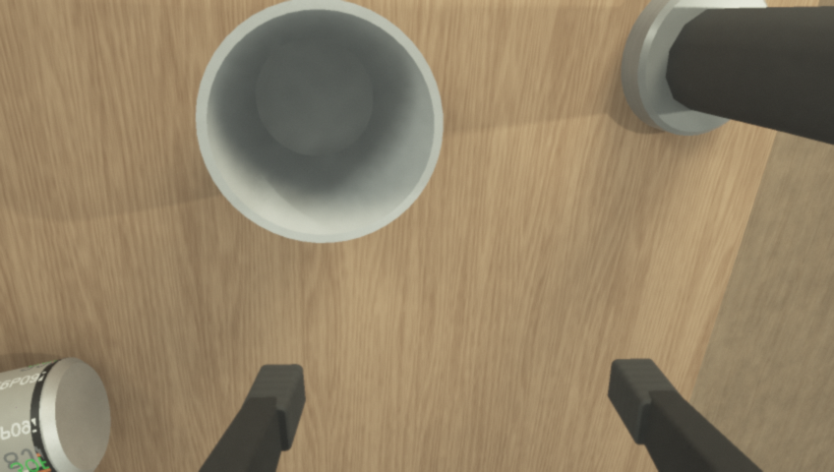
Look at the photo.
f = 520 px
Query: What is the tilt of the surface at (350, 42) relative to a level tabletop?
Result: ~71°
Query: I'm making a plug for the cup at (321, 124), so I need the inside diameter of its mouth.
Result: ~9 centimeters
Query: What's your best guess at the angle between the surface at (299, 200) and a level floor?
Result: ~85°
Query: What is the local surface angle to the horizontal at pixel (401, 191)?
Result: ~90°
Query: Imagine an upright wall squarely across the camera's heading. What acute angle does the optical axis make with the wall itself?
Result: ~26°
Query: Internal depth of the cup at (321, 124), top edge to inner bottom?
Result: ~9 centimeters
